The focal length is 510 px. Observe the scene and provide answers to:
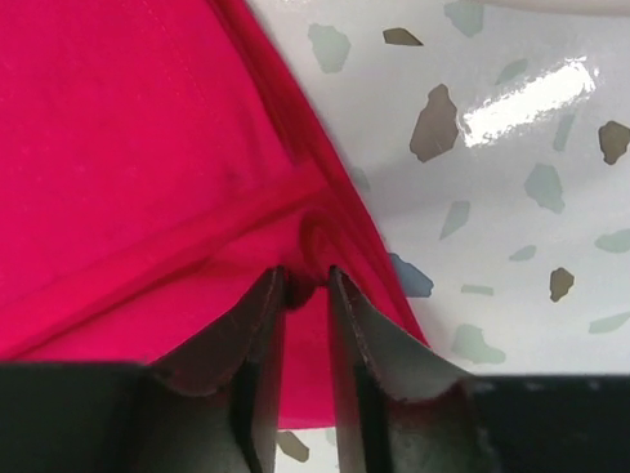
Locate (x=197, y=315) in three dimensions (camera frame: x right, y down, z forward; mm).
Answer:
(-44, 29, 190)

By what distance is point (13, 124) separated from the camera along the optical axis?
0.546ft

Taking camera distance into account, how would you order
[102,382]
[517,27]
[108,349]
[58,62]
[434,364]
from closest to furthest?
[102,382] → [434,364] → [517,27] → [58,62] → [108,349]

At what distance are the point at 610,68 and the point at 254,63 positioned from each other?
9.6cm

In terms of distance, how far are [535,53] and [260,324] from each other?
101mm

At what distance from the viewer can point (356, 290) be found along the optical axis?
0.413 feet

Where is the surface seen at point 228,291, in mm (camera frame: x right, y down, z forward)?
(-31, 20, 183)

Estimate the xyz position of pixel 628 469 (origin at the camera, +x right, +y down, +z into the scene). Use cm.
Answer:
(1.9, 1.4, 3.1)

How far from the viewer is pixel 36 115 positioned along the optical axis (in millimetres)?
163

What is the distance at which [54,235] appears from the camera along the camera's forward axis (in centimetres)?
18.6

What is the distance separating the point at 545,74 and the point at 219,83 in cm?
9.1

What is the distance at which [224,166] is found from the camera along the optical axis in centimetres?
16.1

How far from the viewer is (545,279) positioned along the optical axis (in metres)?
0.17

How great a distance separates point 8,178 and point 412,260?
0.475 ft

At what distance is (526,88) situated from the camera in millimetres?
137

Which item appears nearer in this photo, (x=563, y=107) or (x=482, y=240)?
(x=563, y=107)

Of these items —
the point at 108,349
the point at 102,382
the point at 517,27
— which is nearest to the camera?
the point at 102,382

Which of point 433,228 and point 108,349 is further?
point 108,349

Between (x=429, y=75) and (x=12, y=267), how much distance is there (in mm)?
171

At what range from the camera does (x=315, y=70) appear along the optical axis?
14.4cm

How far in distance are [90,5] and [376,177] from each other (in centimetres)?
9.8

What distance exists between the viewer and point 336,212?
0.16 meters

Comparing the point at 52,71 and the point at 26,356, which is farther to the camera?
the point at 26,356
